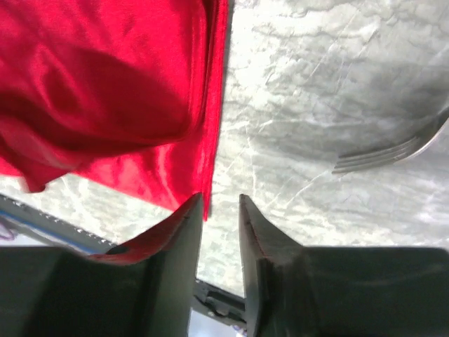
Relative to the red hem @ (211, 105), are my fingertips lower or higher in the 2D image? lower
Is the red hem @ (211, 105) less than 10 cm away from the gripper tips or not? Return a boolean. true
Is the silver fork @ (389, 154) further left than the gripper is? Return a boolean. false
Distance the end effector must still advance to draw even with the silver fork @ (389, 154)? approx. 1.6 cm
